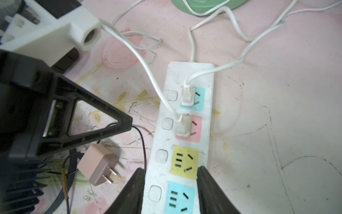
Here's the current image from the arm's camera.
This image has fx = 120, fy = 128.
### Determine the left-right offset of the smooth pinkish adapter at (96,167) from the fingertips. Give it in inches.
4.4 in left

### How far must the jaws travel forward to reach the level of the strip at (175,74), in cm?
approximately 14.0 cm

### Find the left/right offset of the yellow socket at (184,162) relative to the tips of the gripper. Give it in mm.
19 mm right

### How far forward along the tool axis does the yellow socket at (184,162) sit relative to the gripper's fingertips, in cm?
approximately 4.9 cm

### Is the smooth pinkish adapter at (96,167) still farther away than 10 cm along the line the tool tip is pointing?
no

